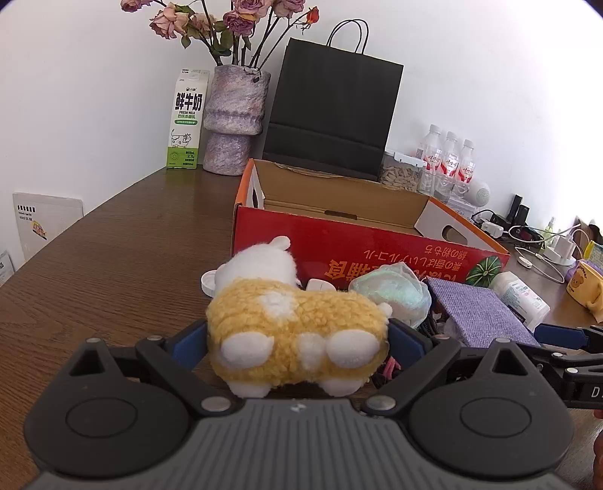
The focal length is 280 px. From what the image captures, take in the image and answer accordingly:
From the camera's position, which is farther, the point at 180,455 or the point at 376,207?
the point at 376,207

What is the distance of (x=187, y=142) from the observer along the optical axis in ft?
1.823

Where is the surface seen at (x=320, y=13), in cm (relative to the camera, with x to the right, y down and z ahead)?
(5.1, -58.1, 49.8)

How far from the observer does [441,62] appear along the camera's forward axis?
0.553 m

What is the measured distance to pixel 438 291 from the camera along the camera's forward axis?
0.232 meters

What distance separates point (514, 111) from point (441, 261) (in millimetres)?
768

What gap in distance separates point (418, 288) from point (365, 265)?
0.253 feet

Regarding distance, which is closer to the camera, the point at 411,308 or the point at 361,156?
the point at 411,308

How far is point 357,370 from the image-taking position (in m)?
0.122

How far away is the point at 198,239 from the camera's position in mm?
310

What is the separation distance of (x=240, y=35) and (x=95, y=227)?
1.393 ft

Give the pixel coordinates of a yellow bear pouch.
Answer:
(584,287)

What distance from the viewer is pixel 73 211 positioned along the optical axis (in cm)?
69.4

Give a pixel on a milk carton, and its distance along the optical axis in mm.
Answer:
(187, 121), 532 mm

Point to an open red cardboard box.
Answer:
(377, 241)

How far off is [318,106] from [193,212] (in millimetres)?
342

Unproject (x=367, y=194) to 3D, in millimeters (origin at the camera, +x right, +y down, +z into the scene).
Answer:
(115, -98, 461)

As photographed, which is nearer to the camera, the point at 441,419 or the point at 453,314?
the point at 441,419

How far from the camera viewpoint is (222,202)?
0.432 m

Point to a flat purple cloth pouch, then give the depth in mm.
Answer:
(482,313), 208 mm

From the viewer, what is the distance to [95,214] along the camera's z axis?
1.014 feet
